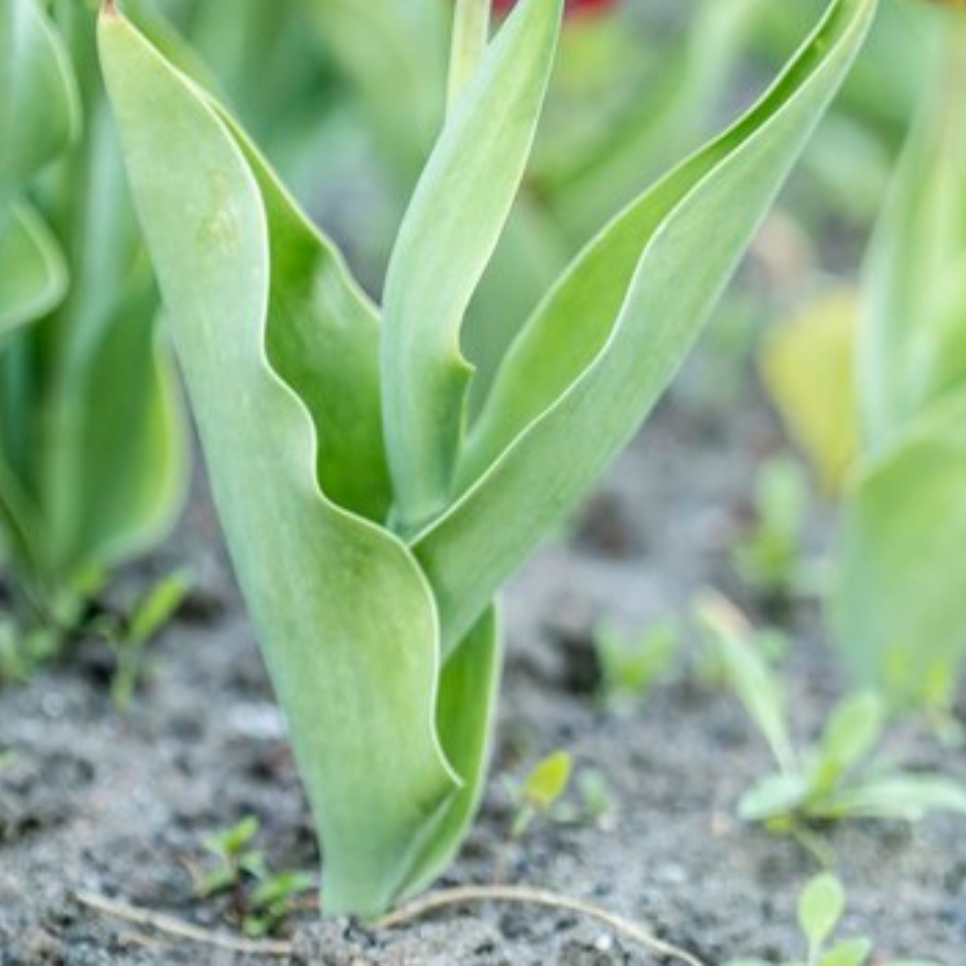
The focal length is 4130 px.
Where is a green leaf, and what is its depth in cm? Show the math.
Location: (282, 477)
Edges: (116, 15), (405, 882)
Span in pixels = √((405 − 116)² + (882 − 15)²) = 914 px
Actual span ≈ 15.4 cm
Distance = focal length × actual span / span in pixels = 4130 × 15.4 / 914 = 69.6 cm
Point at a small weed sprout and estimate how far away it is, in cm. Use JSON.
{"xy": [829, 758], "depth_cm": 79.6}
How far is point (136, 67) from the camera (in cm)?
68.9
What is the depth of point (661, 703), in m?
0.89
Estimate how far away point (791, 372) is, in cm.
106.2
